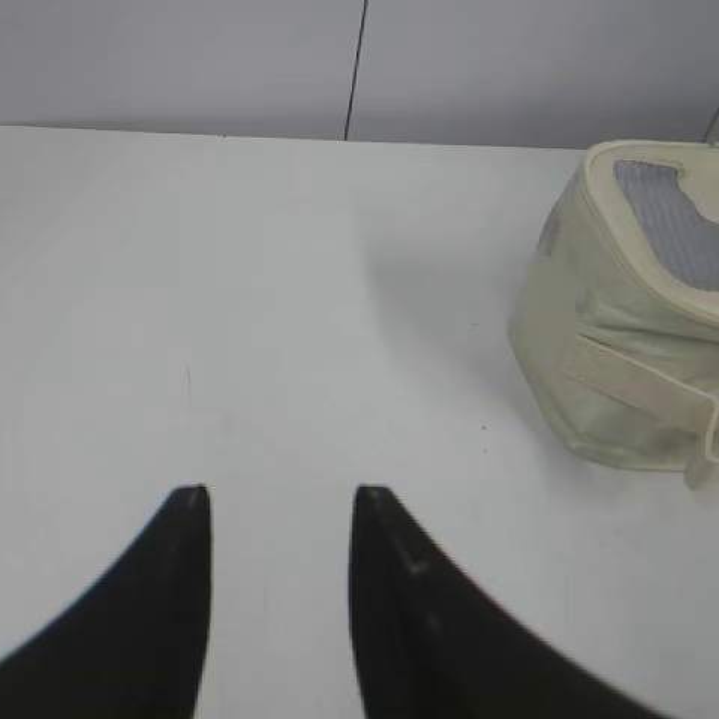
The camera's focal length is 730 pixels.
- the bag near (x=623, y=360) lateral offset from jaws: 7 in right
- the bag forward distance from tips along the tool axis: 10 in
